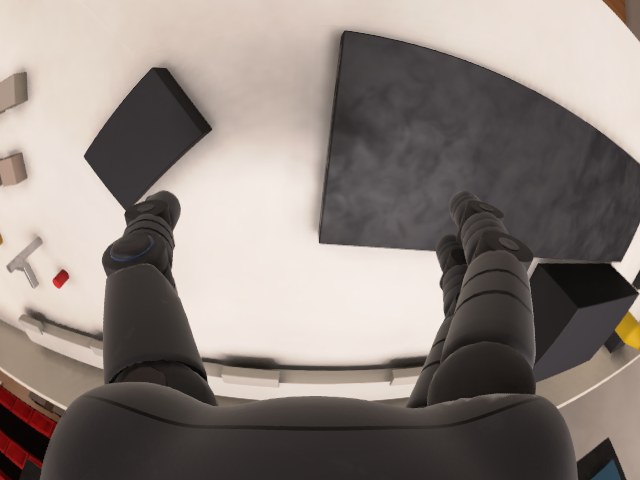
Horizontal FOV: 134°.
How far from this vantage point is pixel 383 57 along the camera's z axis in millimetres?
202

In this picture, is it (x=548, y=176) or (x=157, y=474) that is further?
(x=548, y=176)

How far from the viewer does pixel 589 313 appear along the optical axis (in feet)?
0.908

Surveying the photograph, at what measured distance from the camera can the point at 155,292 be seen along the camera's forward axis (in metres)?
0.070

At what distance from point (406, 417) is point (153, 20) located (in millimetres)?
349

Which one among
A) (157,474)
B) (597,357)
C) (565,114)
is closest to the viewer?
(157,474)

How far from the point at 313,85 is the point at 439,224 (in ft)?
0.665

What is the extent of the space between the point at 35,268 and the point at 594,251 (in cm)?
110.3

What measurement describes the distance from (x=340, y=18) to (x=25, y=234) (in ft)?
2.014

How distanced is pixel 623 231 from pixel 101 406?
72.7 centimetres

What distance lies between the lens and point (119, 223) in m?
0.302

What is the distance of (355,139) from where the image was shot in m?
0.242

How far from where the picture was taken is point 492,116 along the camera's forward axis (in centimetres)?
22.7

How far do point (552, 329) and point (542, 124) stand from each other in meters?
0.313

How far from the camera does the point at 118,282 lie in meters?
0.069

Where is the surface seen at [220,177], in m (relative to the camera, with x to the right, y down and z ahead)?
(-0.109, -0.068, 0.281)

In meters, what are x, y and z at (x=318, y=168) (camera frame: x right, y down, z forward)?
(-0.002, -0.075, 0.281)

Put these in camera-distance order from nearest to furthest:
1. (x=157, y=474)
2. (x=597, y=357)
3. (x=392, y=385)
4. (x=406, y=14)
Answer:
(x=157, y=474), (x=406, y=14), (x=392, y=385), (x=597, y=357)

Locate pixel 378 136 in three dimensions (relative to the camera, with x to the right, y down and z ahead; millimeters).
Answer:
(55, -98, 241)

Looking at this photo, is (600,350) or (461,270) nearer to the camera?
(461,270)

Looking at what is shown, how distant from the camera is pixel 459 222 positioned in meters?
0.134

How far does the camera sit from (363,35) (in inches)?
7.53

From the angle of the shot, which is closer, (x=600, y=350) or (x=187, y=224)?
(x=187, y=224)
